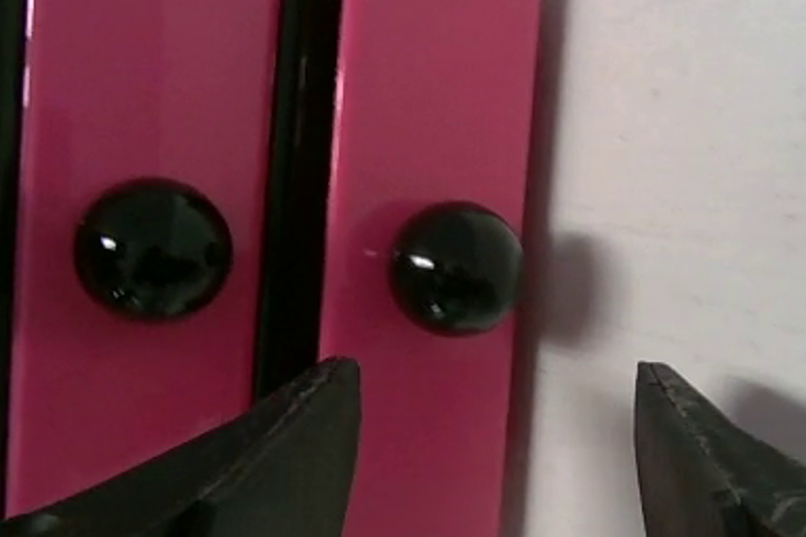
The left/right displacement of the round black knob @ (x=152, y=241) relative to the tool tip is 6.9cm left.
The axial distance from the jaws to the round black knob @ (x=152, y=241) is 3.0cm.
